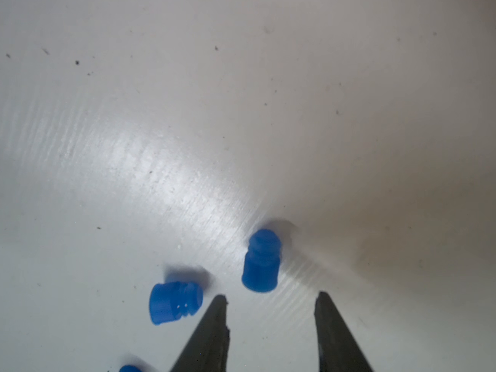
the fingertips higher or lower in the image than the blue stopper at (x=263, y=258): lower
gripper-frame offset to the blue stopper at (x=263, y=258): 0.1 cm to the left, then 0.8 cm up, then 1.6 cm forward
